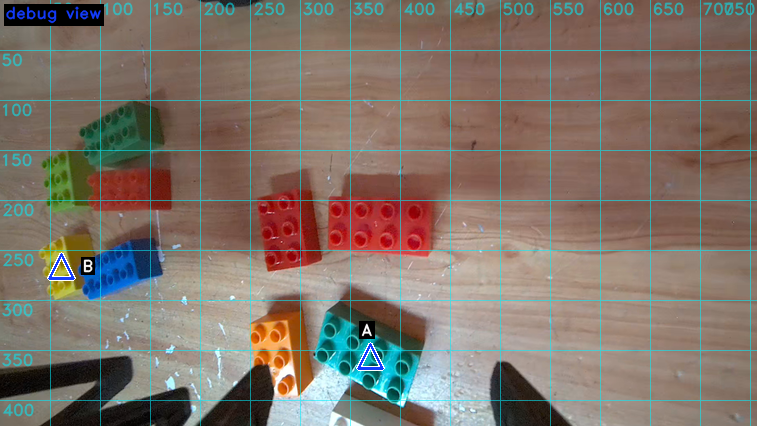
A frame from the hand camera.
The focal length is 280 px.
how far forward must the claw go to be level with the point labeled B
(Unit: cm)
14.8
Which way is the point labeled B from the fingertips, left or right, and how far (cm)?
29.8 left
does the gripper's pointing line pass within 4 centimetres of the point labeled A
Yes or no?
No
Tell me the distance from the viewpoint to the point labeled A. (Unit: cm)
16.7
